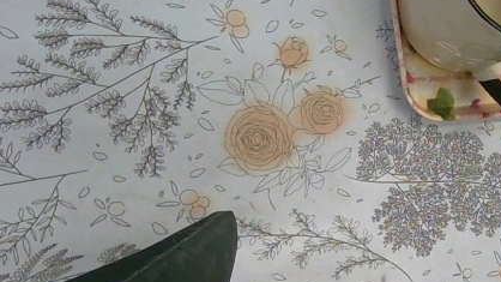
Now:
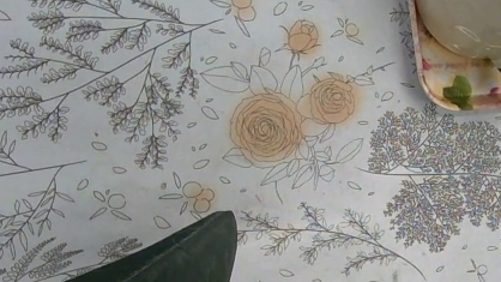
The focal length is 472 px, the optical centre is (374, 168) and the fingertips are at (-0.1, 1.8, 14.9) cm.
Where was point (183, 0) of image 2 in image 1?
[181, 19]
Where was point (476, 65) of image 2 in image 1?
[458, 78]
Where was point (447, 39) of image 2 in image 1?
[430, 53]
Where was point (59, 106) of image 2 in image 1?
[62, 119]
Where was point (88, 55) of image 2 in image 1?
[90, 71]
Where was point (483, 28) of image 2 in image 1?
[463, 43]
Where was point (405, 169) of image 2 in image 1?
[392, 177]
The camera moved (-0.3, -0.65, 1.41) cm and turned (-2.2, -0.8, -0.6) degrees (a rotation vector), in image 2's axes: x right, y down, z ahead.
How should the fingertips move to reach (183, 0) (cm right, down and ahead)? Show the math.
In image 1: (181, 19)
Lens distortion: small
With the camera's turn undone = (181, 19) rotated by (2.2, 0.8, 0.6) degrees = (188, -2)
Shift in x = 188 - 183 = 5 px, too small to triangulate
Depth ~ 25.0 cm
Right of the camera = (x - centre x) * depth / focal length = (183 - 374) * 25.0 / 472 = -10.1 cm
Down from the camera = (y - centre y) * depth / focal length = (0 - 168) * 25.0 / 472 = -8.9 cm
From the fingertips = (right, down, depth) - fingertips = (-10.1, -8.9, 25.0) - (-0.1, 1.8, 14.9) = (-10.0, -10.7, 10.1) cm
Between the fingers? no
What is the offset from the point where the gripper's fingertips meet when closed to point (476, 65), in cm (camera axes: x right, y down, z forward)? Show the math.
In image 1: (458, 78)
Lens distortion: small
With the camera's turn undone = (458, 78) rotated by (2.2, 0.8, 0.6) degrees = (467, 60)
Shift in x = 467 - 476 = -9 px, too small to triangulate
Depth ~ 29.7 cm
Right of the camera = (x - centre x) * depth / focal length = (476 - 374) * 29.7 / 472 = 6.4 cm
Down from the camera = (y - centre y) * depth / focal length = (65 - 168) * 29.7 / 472 = -6.5 cm
From the fingertips = (right, down, depth) - fingertips = (6.4, -6.5, 29.7) - (-0.1, 1.8, 14.9) = (6.5, -8.3, 14.8) cm
Between the fingers? no
